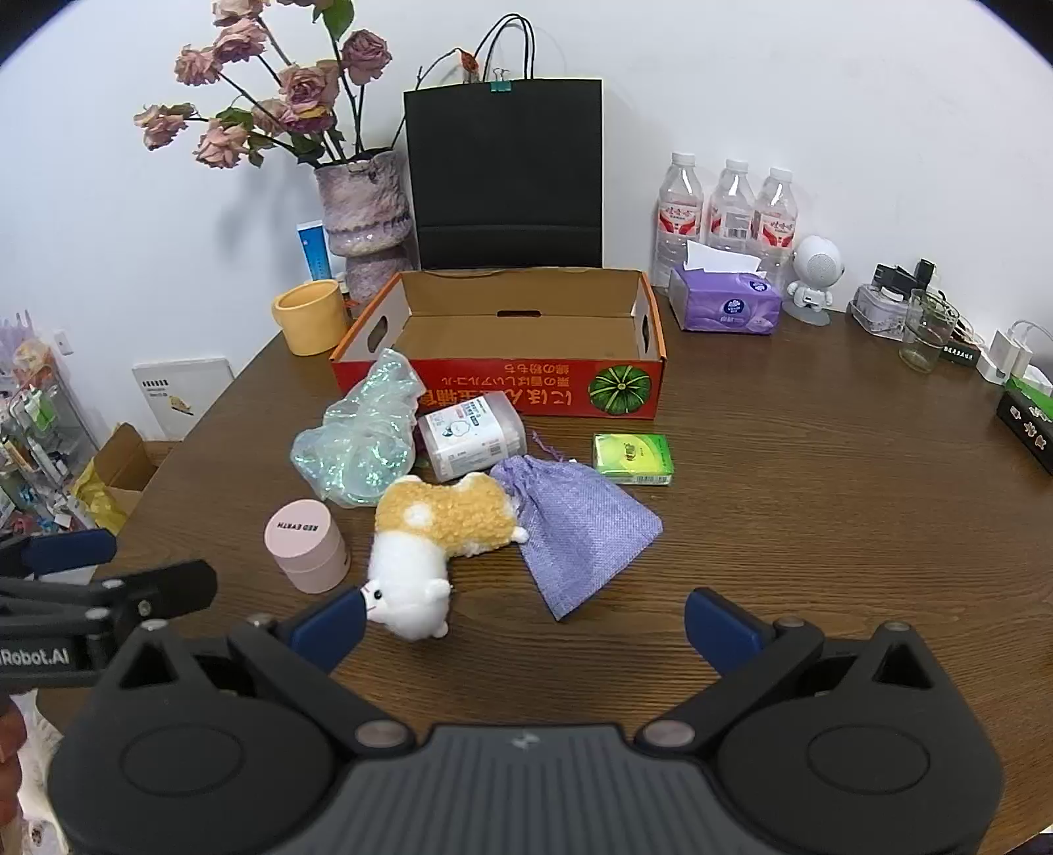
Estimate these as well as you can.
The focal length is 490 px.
What gripper opening do I need for the small green box @ (626, 458)? In mm, please. A rough figure will do.
=> About 67 mm, judging by the image.
Is the cardboard box @ (565, 339) or is the small green box @ (626, 458) the farther one from the camera?
=> The cardboard box is more distant.
Any idea how far the purple tissue pack @ (707, 301) is from the plush alpaca @ (426, 523)? In mm, please. A rough figure will do.
=> Around 458 mm.
Not the pixel distance, the real one: how far is the lilac drawstring pouch @ (586, 527) from the small green box @ (626, 458)? In mm, please. A rough figure will do.
=> They're about 99 mm apart.
